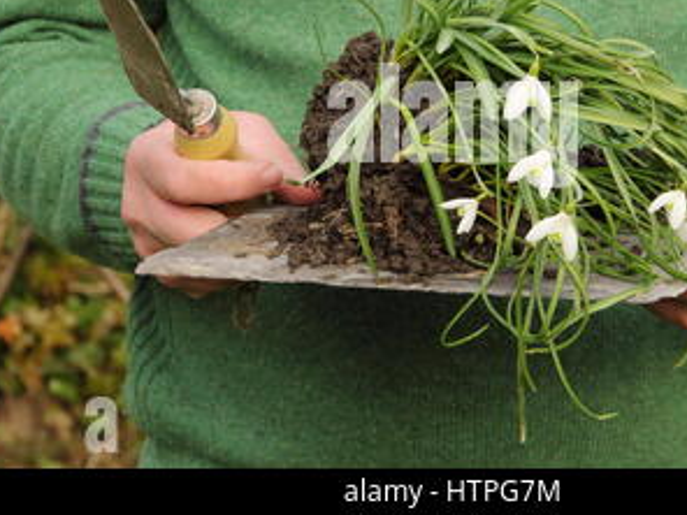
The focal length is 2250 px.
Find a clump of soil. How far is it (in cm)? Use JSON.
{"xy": [379, 193], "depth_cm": 128.7}
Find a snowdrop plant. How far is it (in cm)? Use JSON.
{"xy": [539, 186], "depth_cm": 123.7}
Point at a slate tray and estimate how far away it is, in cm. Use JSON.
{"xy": [272, 265], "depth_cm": 126.3}
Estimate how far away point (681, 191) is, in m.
1.286
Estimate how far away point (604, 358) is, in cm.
153.6
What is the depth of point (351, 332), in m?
1.535
